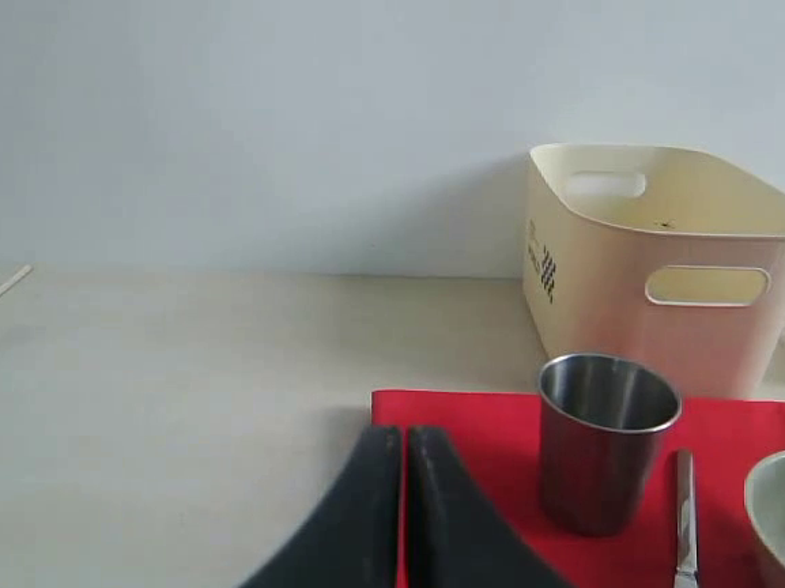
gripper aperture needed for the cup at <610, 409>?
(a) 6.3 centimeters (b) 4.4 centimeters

(a) 6.3 centimeters

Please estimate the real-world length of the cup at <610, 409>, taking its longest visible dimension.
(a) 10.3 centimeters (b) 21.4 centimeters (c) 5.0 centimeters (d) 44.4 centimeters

(a) 10.3 centimeters

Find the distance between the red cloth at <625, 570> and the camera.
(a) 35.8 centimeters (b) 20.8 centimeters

(a) 35.8 centimeters

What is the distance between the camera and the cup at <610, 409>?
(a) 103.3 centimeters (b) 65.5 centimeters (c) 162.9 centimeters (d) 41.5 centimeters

(d) 41.5 centimeters

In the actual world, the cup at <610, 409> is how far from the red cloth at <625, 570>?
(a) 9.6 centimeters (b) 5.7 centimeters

(a) 9.6 centimeters

